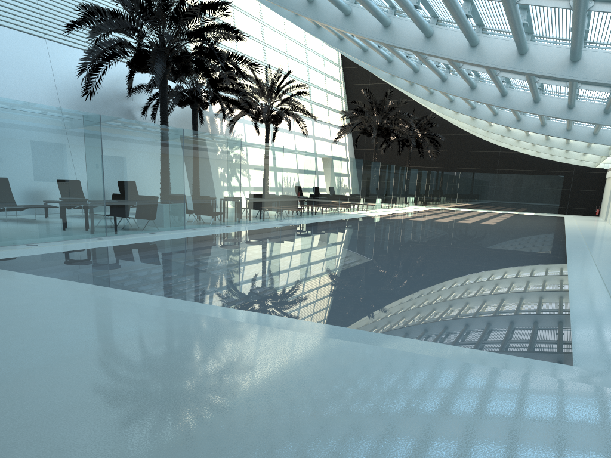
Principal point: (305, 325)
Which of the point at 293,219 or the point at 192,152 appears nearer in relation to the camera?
the point at 192,152

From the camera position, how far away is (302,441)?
300 centimetres

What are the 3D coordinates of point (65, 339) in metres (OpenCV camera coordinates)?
(-2.12, 0.12, 4.60)

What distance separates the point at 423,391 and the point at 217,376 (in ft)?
5.04

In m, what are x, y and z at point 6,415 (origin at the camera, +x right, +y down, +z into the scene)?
(-1.81, 0.54, 3.15)

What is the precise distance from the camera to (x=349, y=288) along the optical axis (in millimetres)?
7644

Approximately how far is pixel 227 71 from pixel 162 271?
7.65 metres

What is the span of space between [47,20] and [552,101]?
16.6 meters

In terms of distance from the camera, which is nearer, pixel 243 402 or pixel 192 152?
pixel 243 402

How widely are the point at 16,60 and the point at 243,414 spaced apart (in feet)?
60.1

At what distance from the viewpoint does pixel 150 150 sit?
12829mm

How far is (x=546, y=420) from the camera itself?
3.44m

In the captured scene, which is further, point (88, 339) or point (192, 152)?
point (192, 152)

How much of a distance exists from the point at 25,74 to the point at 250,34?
16335 mm

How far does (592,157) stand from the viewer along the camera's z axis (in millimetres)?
30500

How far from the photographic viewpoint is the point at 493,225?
916 inches

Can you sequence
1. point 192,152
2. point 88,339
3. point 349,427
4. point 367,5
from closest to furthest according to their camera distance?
point 349,427
point 88,339
point 367,5
point 192,152

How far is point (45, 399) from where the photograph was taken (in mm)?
3383

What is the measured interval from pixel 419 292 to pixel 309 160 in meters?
14.6

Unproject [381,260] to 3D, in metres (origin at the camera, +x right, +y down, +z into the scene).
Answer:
(1.55, -1.33, 10.63)

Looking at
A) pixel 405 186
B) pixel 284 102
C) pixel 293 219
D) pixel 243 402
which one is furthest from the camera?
pixel 405 186

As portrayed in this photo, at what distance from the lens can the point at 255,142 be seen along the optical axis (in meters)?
17.1

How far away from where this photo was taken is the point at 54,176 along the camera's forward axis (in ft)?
34.6
